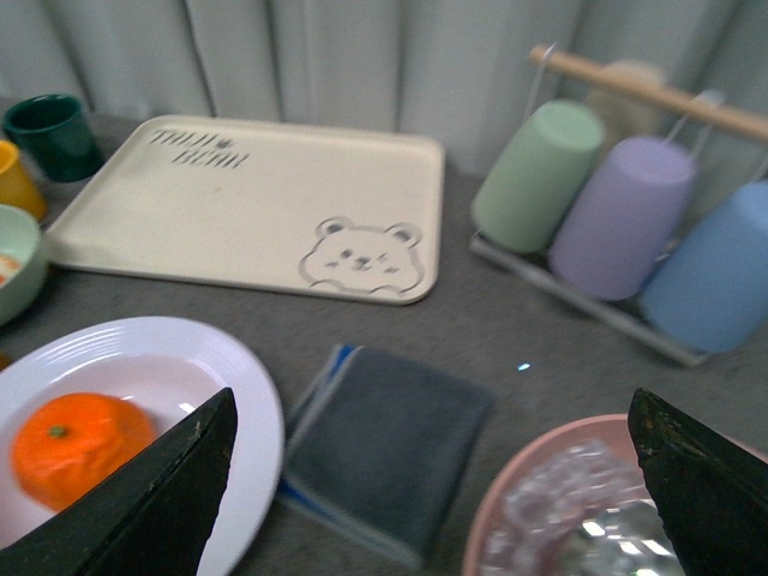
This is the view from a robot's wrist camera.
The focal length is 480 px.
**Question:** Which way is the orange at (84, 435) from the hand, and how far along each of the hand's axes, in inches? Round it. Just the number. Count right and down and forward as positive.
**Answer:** [-7, 6, 5]

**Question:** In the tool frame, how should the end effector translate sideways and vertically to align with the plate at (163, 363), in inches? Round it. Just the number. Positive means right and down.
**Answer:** [-7, 6]

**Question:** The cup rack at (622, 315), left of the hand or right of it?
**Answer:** right

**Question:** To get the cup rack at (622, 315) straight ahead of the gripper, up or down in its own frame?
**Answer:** down

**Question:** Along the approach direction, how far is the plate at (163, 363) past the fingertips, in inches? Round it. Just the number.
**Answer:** 8

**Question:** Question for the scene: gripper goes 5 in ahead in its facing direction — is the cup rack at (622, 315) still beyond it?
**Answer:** Yes

